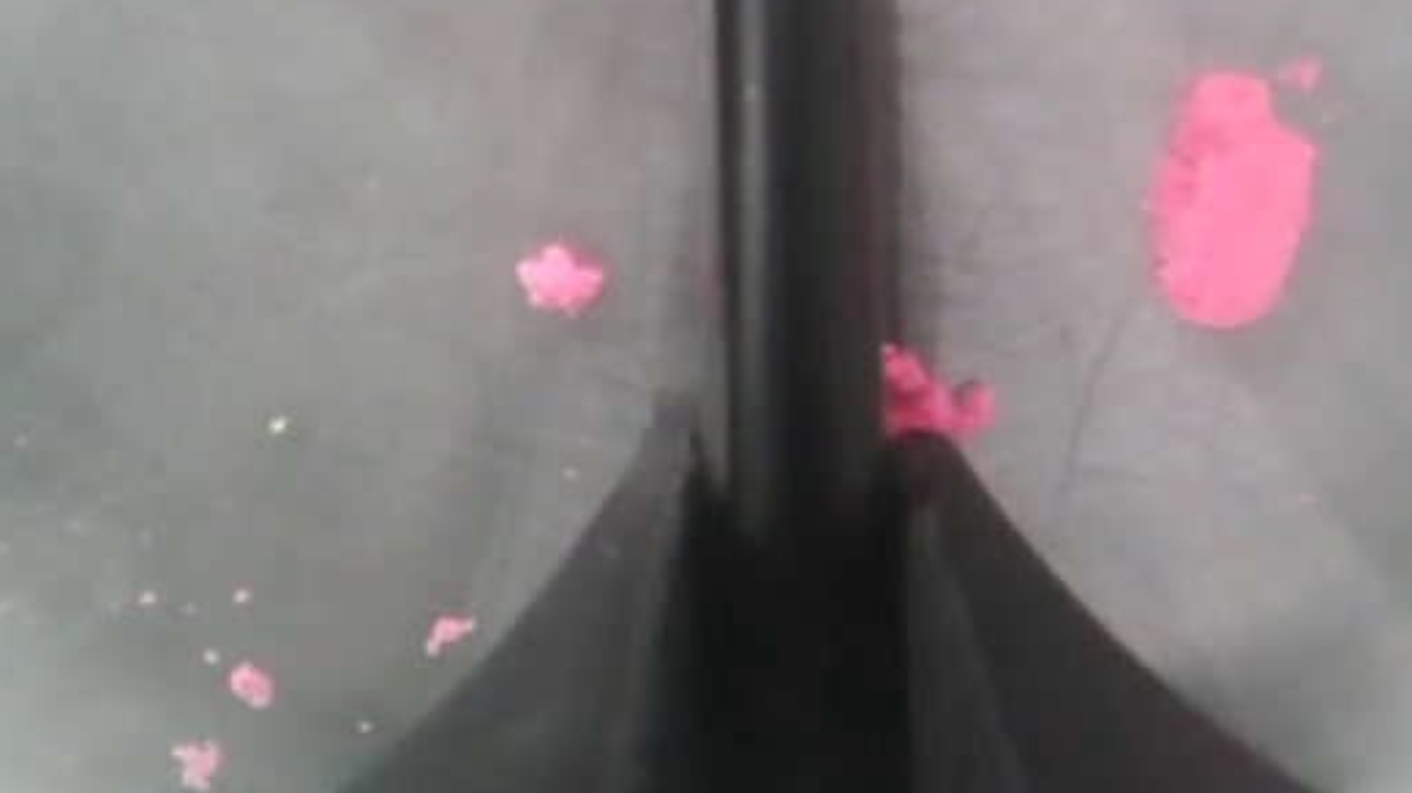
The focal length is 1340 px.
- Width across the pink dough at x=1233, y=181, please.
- 13 millimetres
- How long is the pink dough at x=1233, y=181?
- 21 millimetres
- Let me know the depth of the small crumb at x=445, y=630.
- 125 millimetres
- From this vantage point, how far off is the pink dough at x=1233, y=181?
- 115 millimetres
